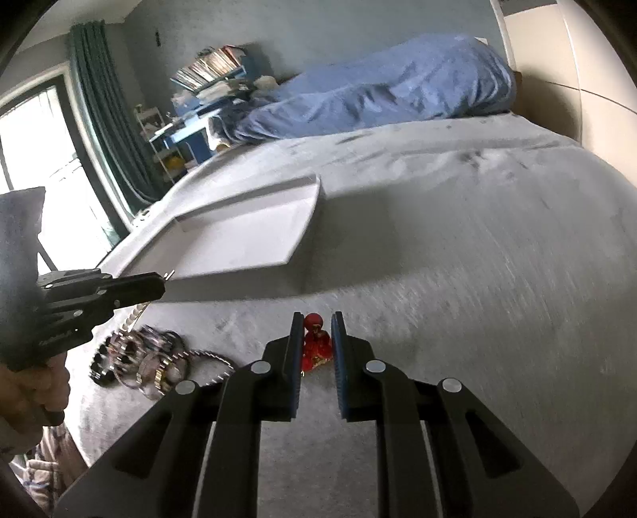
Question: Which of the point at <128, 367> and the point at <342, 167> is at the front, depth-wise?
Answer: The point at <128, 367>

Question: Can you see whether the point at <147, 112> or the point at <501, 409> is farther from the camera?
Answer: The point at <147, 112>

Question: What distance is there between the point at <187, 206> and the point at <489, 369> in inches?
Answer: About 27 in

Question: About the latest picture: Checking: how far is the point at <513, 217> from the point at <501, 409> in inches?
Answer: About 8 in

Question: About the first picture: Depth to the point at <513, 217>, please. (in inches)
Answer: About 7 in

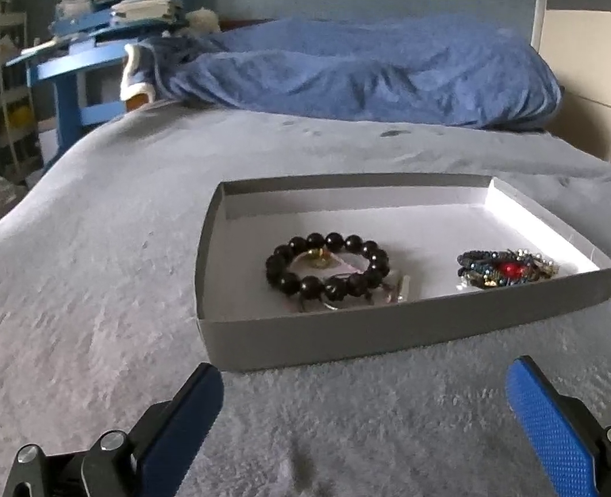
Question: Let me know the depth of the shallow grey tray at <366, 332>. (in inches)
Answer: About 7 in

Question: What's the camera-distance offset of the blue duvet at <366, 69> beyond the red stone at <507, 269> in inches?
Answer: About 28 in

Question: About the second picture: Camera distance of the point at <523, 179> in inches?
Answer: About 19 in

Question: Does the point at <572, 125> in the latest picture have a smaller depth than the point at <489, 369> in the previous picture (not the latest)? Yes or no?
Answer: No

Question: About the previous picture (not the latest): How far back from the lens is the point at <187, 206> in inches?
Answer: About 23 in

